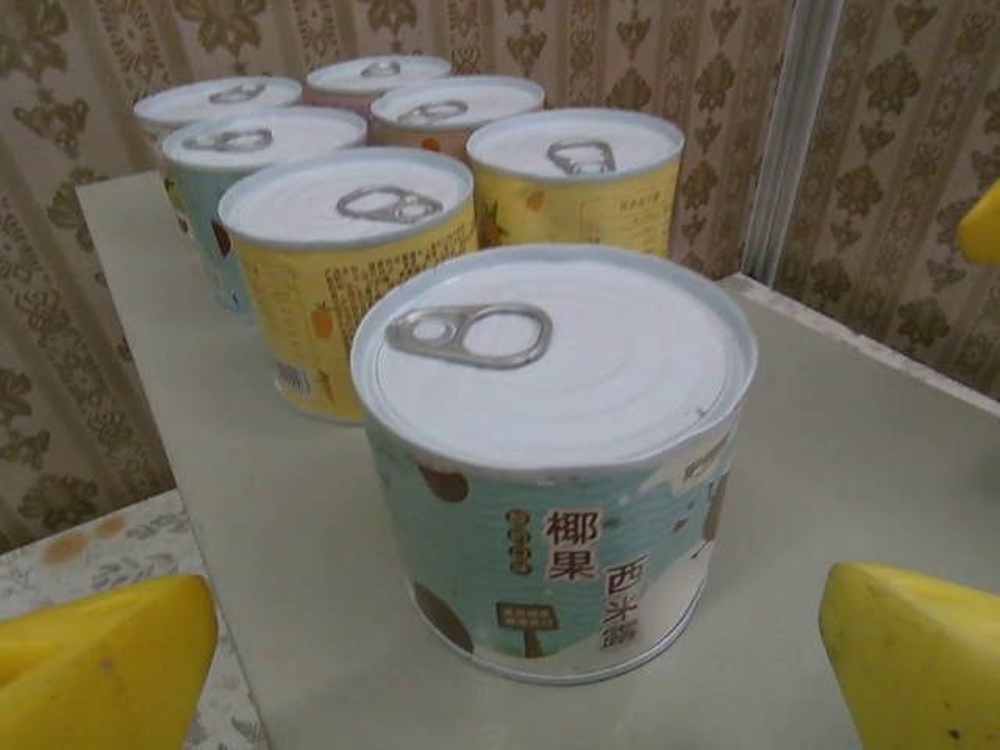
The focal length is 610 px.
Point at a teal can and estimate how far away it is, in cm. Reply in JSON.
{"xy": [555, 469], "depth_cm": 8.9}
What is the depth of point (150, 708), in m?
0.08
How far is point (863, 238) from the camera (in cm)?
84.0
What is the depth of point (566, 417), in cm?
9.8
